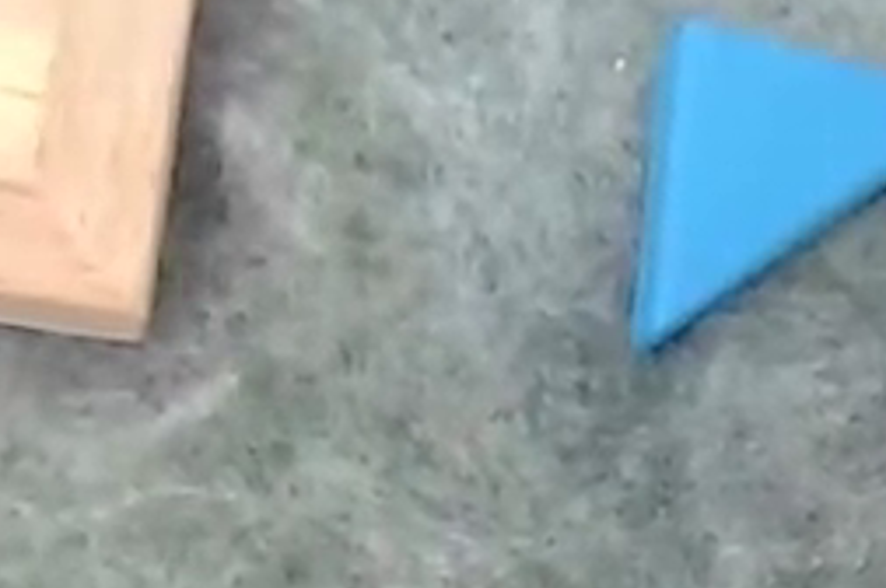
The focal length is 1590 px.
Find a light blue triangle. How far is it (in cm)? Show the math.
Position in the image: (765, 159)
Edge pixels: (670, 31), (813, 235)
Span in pixels = √((813 − 670)² + (235 − 31)²) = 249 px
Physical span ≈ 2.6 cm
Depth = focal length × physical span / span in pixels = 1590 × 2.6 / 249 = 16.6 cm
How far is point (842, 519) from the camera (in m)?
0.170
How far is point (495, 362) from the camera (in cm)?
16.2
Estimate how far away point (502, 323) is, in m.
0.163
